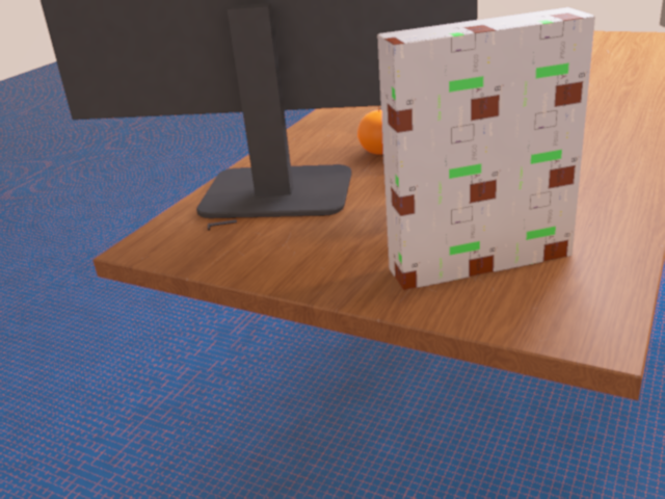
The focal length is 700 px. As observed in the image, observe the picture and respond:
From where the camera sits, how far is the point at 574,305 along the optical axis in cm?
75.6

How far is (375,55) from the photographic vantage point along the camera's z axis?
955 millimetres

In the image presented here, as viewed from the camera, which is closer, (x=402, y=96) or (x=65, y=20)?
(x=402, y=96)

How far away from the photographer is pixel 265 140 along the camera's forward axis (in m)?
1.01

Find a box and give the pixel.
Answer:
(483, 142)

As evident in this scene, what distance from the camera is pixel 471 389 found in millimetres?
1918

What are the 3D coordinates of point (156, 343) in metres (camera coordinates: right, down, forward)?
(-0.560, 0.299, 2.228)

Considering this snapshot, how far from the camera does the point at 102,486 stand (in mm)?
1722

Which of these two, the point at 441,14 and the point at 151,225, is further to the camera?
the point at 151,225

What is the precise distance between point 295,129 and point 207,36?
382 mm

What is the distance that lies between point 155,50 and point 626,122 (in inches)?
31.43

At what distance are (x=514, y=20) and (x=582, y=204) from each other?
0.34m

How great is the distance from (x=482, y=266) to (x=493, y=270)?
0.02 meters

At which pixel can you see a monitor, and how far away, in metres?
(237, 75), 0.964 metres

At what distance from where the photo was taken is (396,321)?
756 millimetres

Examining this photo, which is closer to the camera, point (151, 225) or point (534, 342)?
point (534, 342)

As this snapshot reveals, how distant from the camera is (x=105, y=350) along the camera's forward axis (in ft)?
7.27

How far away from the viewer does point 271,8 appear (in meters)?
0.94

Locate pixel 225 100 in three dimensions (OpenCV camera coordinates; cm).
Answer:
(-15.4, -21.5, 101.1)
